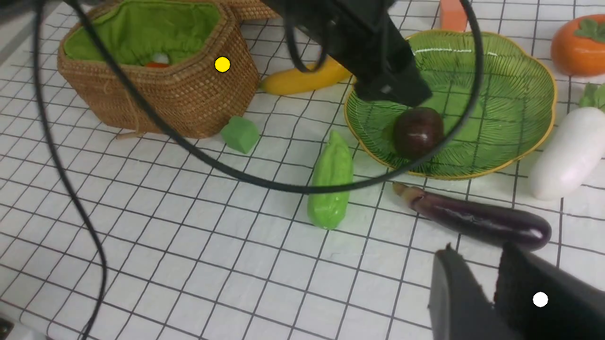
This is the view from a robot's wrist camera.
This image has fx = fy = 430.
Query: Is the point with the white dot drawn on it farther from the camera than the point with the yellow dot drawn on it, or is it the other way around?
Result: The point with the yellow dot drawn on it.
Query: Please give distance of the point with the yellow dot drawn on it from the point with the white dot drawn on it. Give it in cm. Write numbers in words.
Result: Fifty-four centimetres.
